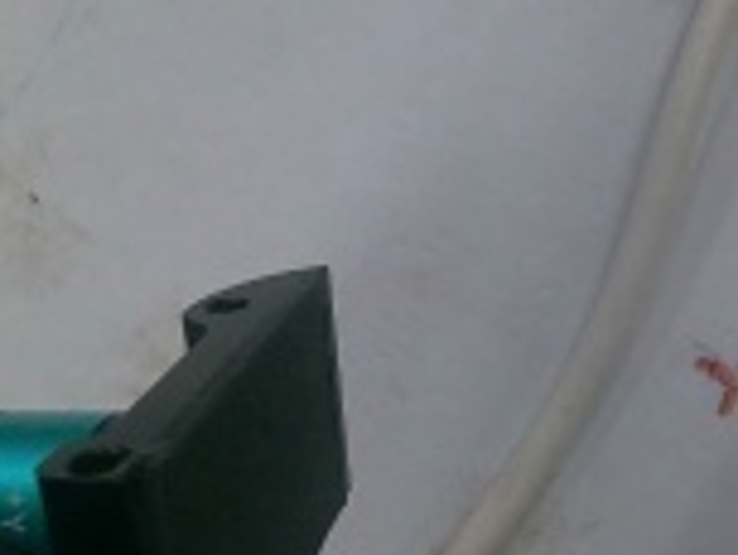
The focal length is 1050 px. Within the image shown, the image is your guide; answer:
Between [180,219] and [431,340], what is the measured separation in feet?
0.18

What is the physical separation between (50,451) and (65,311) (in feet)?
0.45

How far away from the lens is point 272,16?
0.713 feet

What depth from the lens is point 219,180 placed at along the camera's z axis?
0.21m

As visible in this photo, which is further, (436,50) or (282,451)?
(436,50)

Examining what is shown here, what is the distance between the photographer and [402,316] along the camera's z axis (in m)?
0.20

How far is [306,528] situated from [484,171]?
0.341 ft

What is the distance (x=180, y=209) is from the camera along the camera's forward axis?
0.22m

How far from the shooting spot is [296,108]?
0.21 m

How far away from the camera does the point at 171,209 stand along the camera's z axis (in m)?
0.22

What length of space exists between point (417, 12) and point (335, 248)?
0.158 ft

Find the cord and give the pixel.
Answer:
[610,345]

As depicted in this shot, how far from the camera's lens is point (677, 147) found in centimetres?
18.1

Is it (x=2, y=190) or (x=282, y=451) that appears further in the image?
(x=2, y=190)

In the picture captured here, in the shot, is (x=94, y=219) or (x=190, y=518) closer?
(x=190, y=518)

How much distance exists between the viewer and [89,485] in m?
0.08

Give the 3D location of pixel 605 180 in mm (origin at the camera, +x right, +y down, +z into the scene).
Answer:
(43, -18, 188)

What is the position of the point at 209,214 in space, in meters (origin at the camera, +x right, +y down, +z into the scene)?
(-0.029, -0.012, 0.214)
